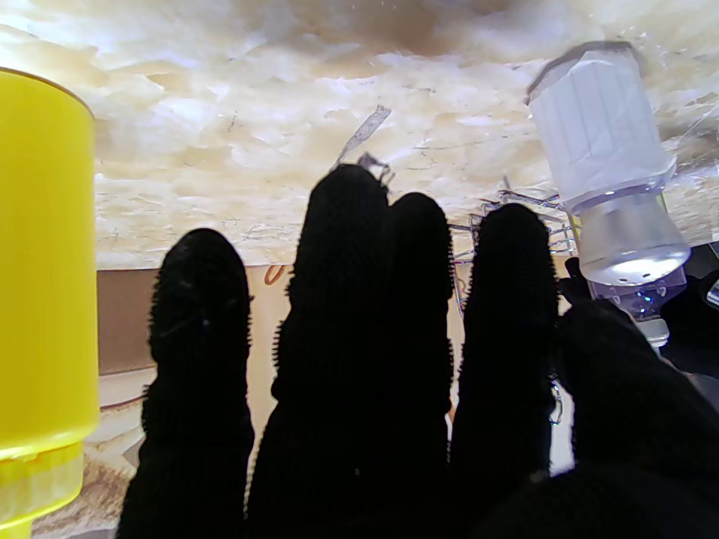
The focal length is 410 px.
Would denying that the yellow bottle at x=16, y=262 is to the right of the white shaker be a mistake?
Answer:
No.
If I put my fingers on the right side of the yellow bottle at x=16, y=262, from the camera's view, are they between the yellow bottle at x=16, y=262 and the white shaker?
Answer:
Yes.
